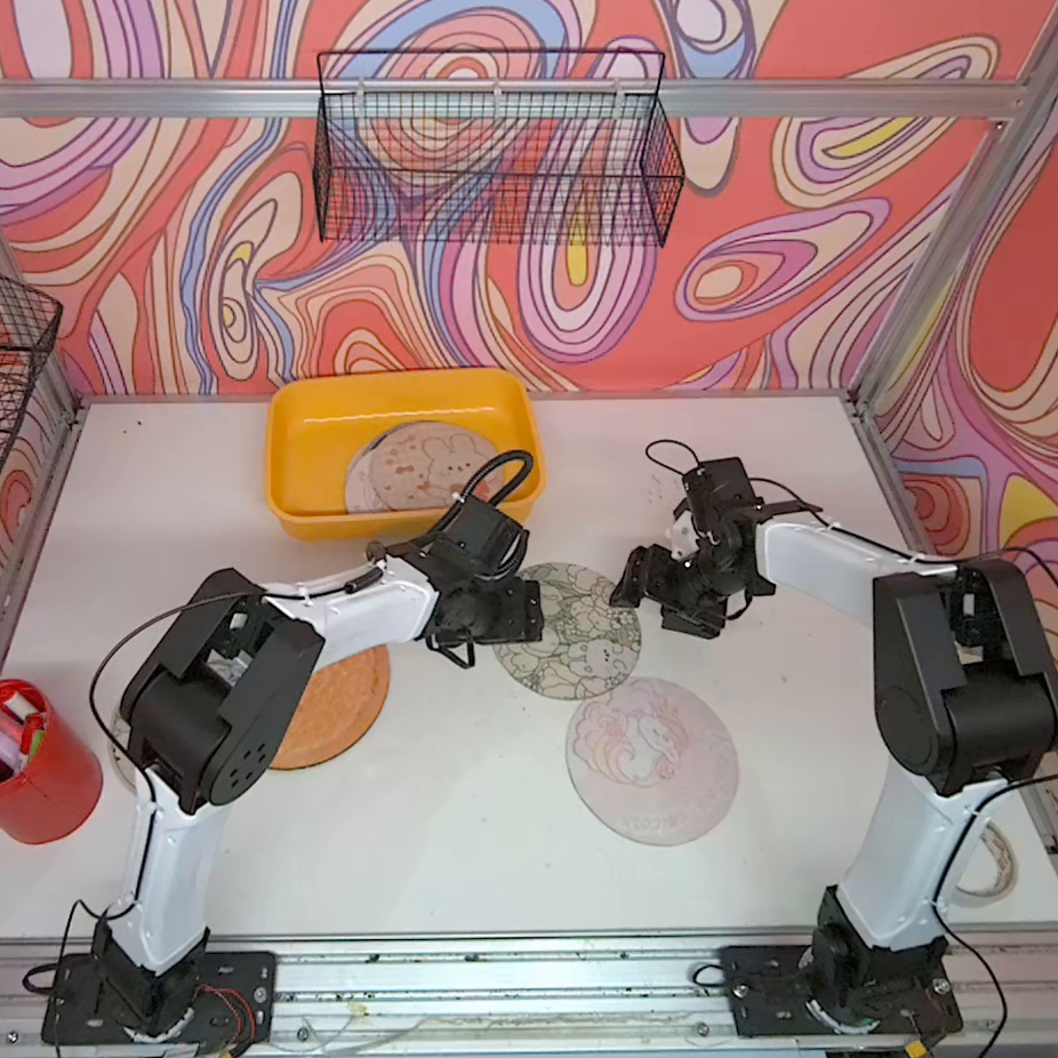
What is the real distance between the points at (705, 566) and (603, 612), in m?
0.190
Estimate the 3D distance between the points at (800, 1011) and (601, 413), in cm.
74.7
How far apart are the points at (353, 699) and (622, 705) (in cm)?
29.8
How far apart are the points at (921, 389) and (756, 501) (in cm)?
49.8
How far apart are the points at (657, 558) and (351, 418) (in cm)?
50.0
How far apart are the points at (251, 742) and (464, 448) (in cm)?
68.0
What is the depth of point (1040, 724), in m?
0.521
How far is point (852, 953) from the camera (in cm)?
66.2
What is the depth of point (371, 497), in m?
1.092
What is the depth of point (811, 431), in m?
1.210
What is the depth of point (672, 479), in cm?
113.4
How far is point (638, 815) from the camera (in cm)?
85.4
